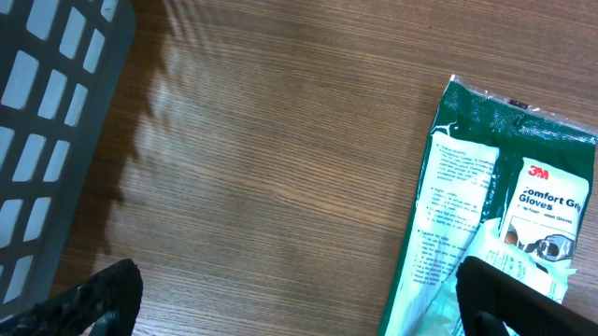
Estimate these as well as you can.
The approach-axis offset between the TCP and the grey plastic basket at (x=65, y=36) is 11 cm.
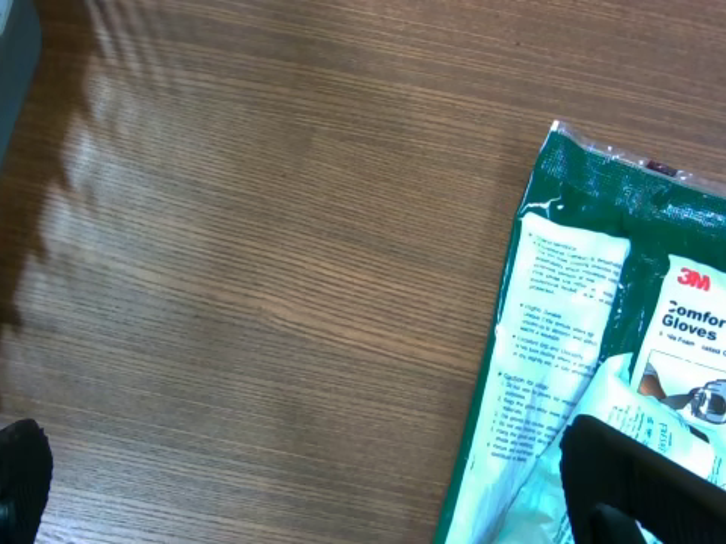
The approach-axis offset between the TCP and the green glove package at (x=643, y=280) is 14 cm.
